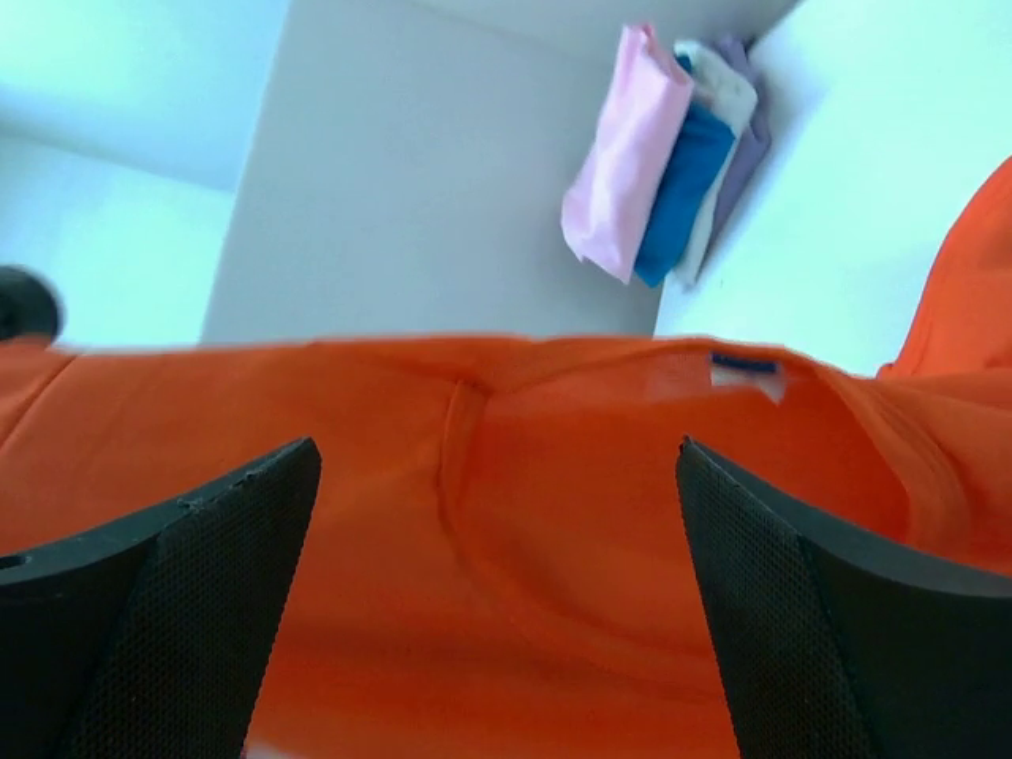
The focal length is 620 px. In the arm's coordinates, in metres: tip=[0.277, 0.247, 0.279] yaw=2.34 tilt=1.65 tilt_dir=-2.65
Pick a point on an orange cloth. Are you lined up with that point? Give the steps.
Orange cloth: at (494, 604)
Where the gripper would land, going straight down: right of the image
Offset right in the image ≈ -0.069 m
Offset up in the image ≈ 0.010 m
Image right, in the arm's axes = (cos(yaw), sin(yaw)) = (cos(2.34), sin(2.34)) = (-0.696, 0.718)
Image up, in the arm's axes = (-sin(yaw), cos(yaw)) = (-0.718, -0.696)
Move = offset right × image right + offset up × image up = -0.069 × (-0.696, 0.718) + 0.010 × (-0.718, -0.696) = (0.041, -0.057) m
Target = tip + move = (0.277, 0.247) + (0.041, -0.057) = (0.318, 0.190) m
Length of the move = √(0.041² + (-0.057)²) = 0.070 m
Lined up (within 0.02 m)? 0.070 ≥ 0.02, so no
